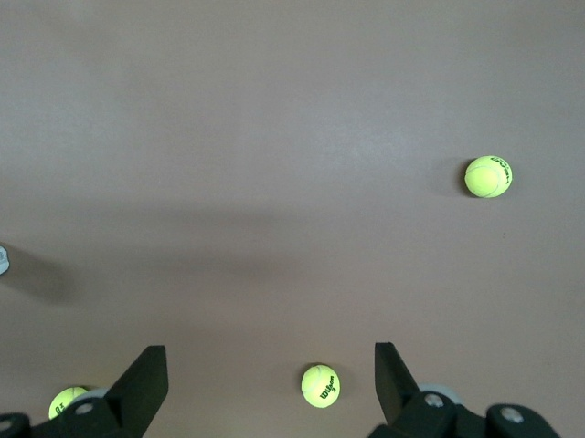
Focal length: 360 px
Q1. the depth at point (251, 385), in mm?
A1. 668 mm

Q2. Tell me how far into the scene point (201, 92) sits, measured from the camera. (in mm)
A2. 589 mm

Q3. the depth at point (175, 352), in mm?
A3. 663 mm

